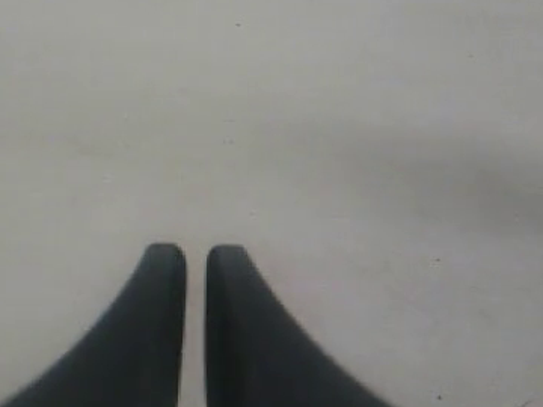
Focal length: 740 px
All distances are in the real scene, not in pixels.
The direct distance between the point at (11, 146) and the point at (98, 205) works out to 2.7 inches.
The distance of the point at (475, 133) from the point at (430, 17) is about 6.1 inches.
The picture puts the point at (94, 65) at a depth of 18.4 inches.
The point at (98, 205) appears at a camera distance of 14.6 inches.
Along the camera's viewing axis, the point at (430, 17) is 22.9 inches out.
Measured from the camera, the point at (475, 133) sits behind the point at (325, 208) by 2.9 inches.
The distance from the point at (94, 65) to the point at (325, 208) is 7.3 inches.
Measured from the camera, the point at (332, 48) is 20.7 inches away.
